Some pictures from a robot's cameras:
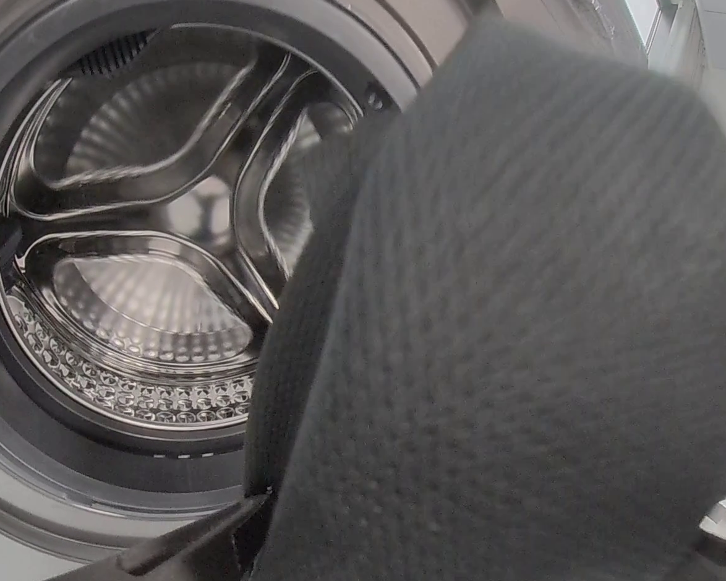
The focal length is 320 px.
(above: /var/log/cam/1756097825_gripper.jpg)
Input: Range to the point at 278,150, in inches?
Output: 16.0 inches
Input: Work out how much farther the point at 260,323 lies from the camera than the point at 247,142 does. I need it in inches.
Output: 4.5 inches
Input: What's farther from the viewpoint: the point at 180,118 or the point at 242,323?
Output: The point at 242,323
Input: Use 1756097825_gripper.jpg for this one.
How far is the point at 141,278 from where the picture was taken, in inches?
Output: 15.5 inches
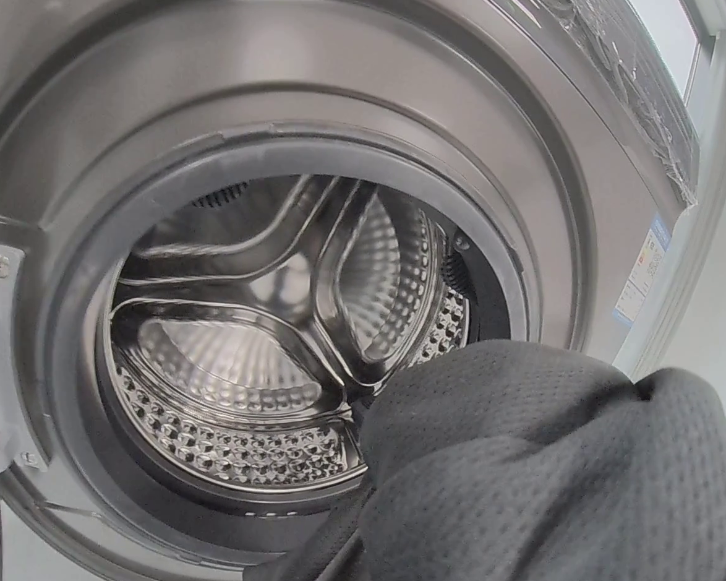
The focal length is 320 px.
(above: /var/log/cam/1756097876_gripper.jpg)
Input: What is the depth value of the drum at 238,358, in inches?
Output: 18.4 inches
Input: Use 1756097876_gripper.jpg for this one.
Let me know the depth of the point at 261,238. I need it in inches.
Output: 16.0 inches
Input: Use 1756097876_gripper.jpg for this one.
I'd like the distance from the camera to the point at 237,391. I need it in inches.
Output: 18.7 inches
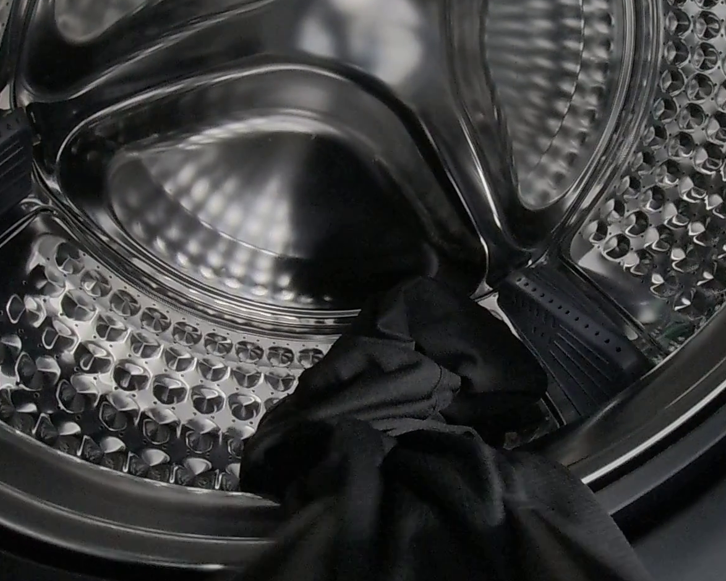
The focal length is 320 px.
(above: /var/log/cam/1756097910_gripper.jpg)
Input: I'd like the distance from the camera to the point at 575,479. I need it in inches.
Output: 2.7 inches
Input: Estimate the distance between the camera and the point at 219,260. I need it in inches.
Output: 10.5 inches
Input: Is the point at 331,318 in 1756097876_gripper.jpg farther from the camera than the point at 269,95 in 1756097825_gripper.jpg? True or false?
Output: True
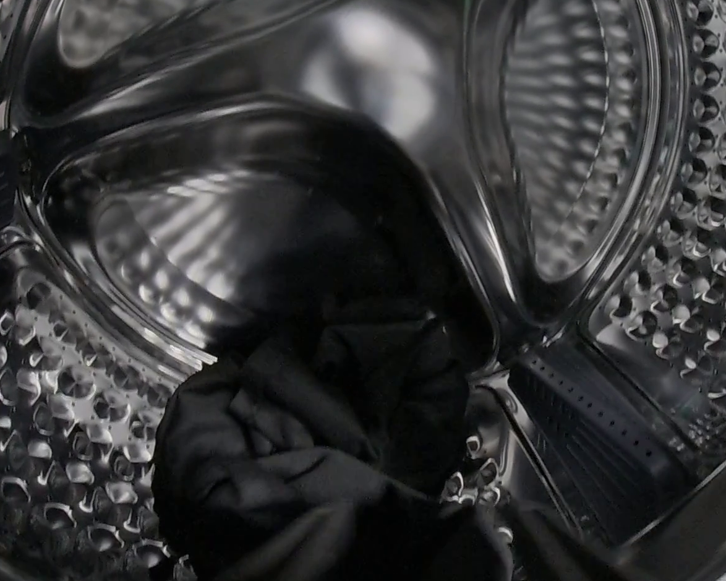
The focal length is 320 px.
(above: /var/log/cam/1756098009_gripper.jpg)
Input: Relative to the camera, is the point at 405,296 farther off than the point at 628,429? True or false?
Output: True
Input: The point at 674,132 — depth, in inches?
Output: 7.1 inches
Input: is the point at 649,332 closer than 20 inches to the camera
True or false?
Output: True
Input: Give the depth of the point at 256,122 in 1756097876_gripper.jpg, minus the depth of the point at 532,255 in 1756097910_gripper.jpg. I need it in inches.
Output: -6.7 inches
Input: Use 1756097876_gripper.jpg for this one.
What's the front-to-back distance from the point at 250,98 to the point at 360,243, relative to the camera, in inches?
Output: 13.9 inches
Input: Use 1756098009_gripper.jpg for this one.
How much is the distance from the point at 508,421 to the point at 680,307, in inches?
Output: 6.6 inches
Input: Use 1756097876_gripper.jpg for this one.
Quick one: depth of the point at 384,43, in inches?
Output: 5.1 inches
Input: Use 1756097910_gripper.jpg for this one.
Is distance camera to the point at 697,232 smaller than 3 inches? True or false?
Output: False
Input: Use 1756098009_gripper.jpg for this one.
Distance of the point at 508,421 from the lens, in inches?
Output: 9.1 inches
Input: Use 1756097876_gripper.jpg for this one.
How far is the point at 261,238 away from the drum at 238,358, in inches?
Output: 7.2 inches
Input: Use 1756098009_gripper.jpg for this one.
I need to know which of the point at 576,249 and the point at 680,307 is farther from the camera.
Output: The point at 576,249
